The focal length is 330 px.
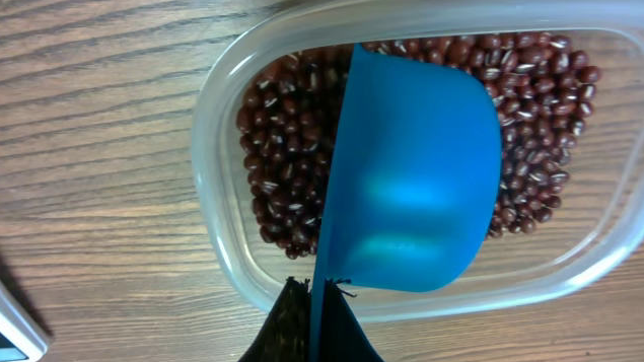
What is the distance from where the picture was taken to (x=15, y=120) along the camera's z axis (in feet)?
0.513

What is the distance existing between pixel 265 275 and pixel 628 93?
0.231 metres

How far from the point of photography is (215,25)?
0.473 ft

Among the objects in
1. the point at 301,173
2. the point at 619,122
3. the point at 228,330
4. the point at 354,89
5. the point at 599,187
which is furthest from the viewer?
the point at 228,330

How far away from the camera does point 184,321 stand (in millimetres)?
234

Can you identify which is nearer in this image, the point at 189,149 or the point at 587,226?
the point at 189,149

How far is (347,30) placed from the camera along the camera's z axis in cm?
11.9

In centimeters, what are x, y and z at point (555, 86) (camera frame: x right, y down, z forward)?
(9.0, -3.6, 12.6)

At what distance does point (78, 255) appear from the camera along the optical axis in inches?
7.79

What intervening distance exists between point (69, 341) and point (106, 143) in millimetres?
167

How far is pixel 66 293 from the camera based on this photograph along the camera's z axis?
8.34 inches

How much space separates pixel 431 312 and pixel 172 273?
0.617 ft

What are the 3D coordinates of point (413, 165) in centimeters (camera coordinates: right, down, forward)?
(2.9, -0.5, 10.6)

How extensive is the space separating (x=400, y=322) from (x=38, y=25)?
27.7 centimetres

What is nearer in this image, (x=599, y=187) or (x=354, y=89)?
(x=354, y=89)

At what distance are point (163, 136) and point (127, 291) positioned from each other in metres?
0.118

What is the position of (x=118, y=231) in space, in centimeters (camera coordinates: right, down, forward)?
(-12.0, 3.0, 19.2)

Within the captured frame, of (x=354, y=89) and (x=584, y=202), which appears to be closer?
(x=354, y=89)

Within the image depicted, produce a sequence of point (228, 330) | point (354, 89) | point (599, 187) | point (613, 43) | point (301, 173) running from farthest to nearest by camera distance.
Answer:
point (228, 330) → point (599, 187) → point (613, 43) → point (301, 173) → point (354, 89)

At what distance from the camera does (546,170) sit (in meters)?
0.142

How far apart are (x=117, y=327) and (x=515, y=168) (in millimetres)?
269

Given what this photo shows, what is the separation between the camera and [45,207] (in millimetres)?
180

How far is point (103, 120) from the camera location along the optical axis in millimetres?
160
